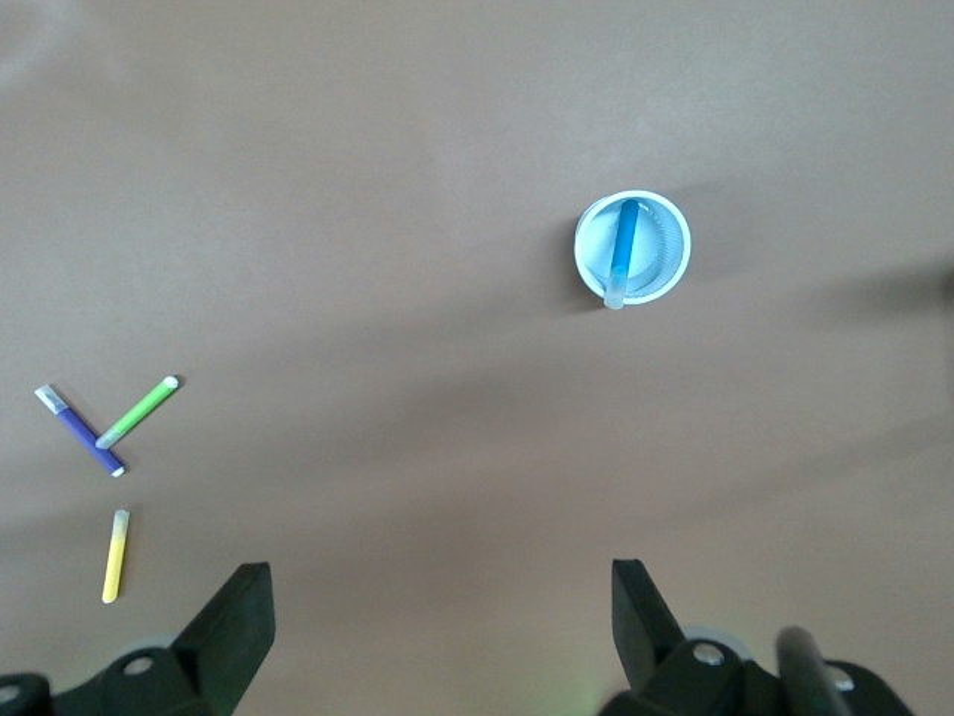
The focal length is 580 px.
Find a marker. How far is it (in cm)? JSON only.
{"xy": [57, 406], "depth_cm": 65.4}
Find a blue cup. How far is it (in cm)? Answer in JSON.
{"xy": [661, 239], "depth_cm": 53.3}
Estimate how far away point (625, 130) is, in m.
0.525
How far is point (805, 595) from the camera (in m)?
0.620
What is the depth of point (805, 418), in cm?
57.1
